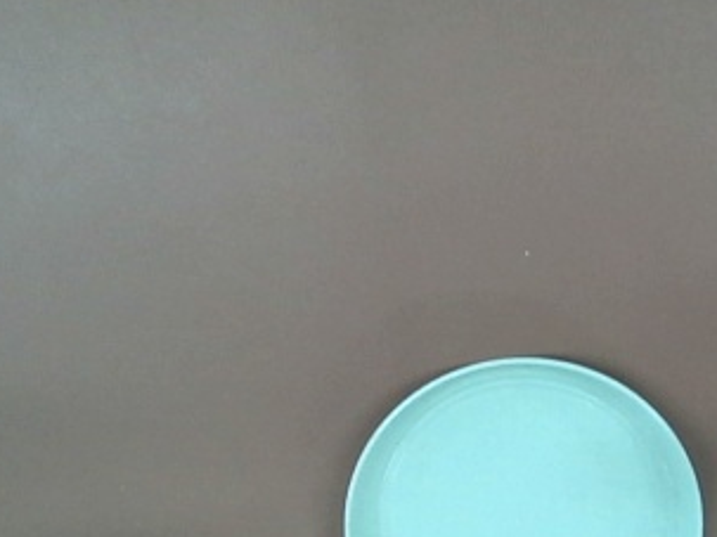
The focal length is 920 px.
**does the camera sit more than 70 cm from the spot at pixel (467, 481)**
Nope.

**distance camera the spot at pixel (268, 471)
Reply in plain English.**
Approximately 53.2 cm.

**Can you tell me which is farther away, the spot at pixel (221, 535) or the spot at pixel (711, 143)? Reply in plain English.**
Probably the spot at pixel (221, 535).

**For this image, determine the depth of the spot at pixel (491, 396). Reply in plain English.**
Looks like 49.9 cm.

